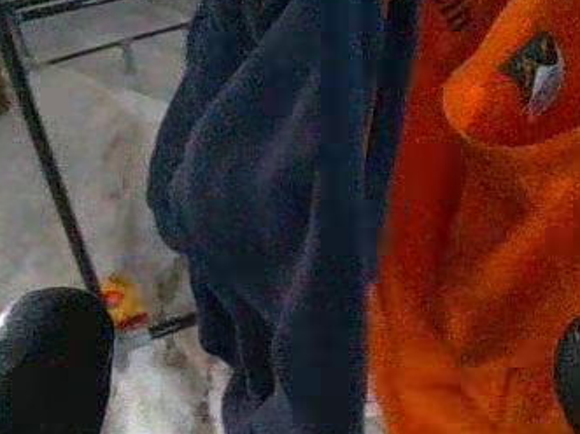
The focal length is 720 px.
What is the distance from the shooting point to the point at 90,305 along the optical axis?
0.10 metres

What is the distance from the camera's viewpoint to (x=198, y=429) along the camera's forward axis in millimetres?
856

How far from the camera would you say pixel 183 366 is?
913 mm

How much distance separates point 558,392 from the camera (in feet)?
0.33
